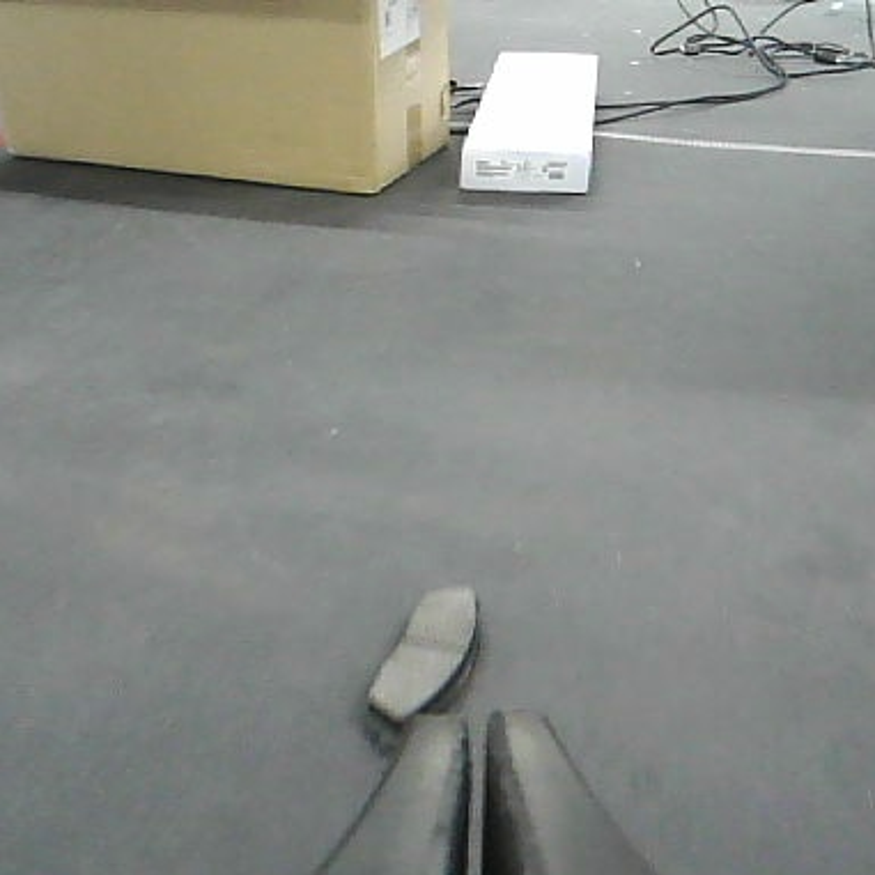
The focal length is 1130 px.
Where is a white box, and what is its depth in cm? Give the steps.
Pixel: (529, 143)
Opposite edges: (474, 119), (591, 124)
Apparent size = sqrt((591 - 474)^2 + (124 - 119)^2) = 117 px
True size: about 13.4 cm
Depth = focal length * true size / apparent size = 1130 * 13.4 / 117 = 129.4 cm
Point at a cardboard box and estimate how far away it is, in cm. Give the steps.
Pixel: (304, 93)
Opposite edges: (1, 96), (446, 96)
Apparent size = 446 - 1 = 445 px
True size: about 49.8 cm
Depth = focal length * true size / apparent size = 1130 * 49.8 / 445 = 126.5 cm
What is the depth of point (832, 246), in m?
1.088
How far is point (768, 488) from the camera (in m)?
0.685
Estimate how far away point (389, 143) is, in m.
1.211
